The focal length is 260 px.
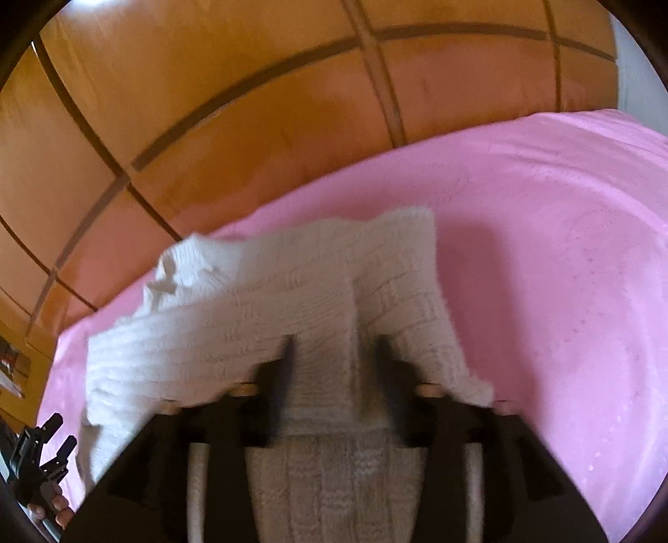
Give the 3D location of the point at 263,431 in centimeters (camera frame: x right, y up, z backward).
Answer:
(-2.3, -4.8, -7.0)

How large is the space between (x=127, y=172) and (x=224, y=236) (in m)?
0.19

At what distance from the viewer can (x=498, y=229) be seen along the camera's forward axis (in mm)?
174

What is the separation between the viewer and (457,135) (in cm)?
29.3

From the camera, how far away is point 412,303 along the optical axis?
0.13 meters

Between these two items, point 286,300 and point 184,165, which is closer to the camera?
point 286,300

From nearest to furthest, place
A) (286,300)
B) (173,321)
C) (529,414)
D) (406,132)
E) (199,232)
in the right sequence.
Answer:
1. (529,414)
2. (286,300)
3. (173,321)
4. (406,132)
5. (199,232)

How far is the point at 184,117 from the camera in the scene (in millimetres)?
240

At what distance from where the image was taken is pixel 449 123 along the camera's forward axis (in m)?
0.31

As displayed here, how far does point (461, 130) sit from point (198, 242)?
0.38 meters

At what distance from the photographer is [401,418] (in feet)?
0.25

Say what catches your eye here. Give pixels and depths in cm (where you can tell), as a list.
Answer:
- sweater (259,301): 18.0 cm
- pink bedspread (564,272)

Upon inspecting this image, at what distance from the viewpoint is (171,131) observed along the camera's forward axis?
248mm

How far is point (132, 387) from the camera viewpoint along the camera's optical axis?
0.555ft

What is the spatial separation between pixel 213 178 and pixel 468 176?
1.062 ft

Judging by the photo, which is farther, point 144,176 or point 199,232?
point 199,232

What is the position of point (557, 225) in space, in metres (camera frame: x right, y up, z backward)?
(0.179, 0.045, -0.150)

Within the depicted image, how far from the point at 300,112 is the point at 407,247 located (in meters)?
0.24
